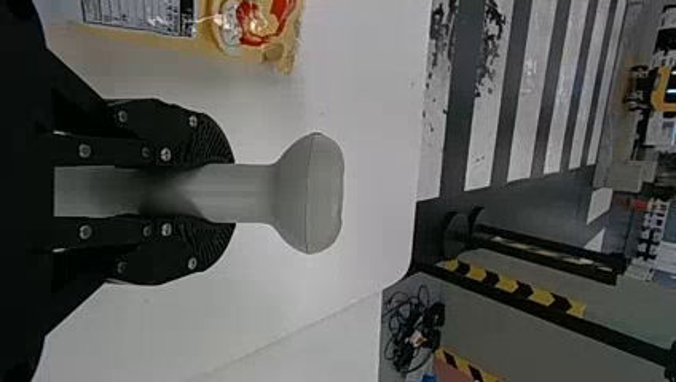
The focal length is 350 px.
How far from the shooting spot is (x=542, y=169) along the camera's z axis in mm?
3410

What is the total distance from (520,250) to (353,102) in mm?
1884

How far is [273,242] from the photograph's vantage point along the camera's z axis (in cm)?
38.9

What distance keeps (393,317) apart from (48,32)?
1987 millimetres

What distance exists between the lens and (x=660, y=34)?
6.471 meters

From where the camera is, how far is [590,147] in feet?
15.374

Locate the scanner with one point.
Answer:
(310, 194)

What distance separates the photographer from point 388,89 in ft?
1.576

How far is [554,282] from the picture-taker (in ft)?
6.712

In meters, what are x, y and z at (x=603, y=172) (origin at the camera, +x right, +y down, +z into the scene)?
(4.030, -0.262, 5.320)

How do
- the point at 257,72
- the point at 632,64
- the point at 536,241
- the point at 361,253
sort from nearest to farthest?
the point at 257,72 → the point at 361,253 → the point at 536,241 → the point at 632,64

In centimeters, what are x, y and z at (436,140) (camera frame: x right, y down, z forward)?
(52.9, -27.9, 197.9)

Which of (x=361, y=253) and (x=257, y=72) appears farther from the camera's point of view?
(x=361, y=253)

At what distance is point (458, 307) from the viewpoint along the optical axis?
2244 mm

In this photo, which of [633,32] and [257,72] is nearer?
[257,72]

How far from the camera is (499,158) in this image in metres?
2.644

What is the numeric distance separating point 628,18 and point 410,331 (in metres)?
5.635

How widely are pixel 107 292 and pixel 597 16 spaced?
5025 millimetres
